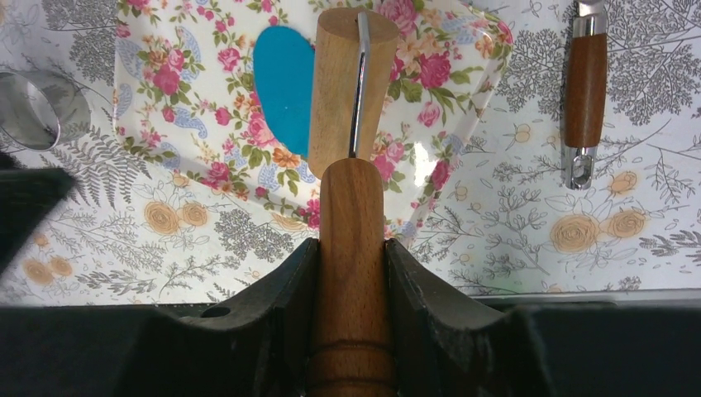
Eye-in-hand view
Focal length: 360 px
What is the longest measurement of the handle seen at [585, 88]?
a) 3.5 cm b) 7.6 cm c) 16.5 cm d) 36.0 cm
b) 7.6 cm
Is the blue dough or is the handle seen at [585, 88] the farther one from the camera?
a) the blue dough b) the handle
a) the blue dough
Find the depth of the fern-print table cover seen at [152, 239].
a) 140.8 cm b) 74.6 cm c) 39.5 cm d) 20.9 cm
c) 39.5 cm
